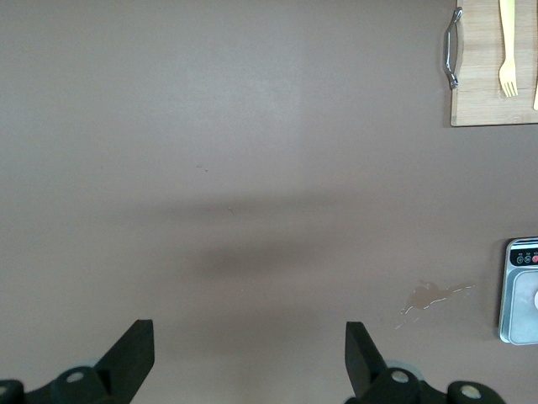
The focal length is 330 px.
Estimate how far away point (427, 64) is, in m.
0.518
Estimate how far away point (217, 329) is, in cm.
58.2
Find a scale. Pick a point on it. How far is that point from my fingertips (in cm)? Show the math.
Where the fingertips would meet: at (251, 329), depth ~ 16.4 cm
Scale: at (518, 321), depth ~ 58.9 cm
Forward = object depth - fingertip depth = 58.9 - 16.4 = 42.5 cm
Right of the fingertips ~ 46.0 cm
Down from the fingertips ~ 14.9 cm
Straight-line distance = sqrt(forward**2 + right**2 + down**2) = sqrt(42.5**2 + 46.0**2 + 14.9**2) = 64.4 cm
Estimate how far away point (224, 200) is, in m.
0.536
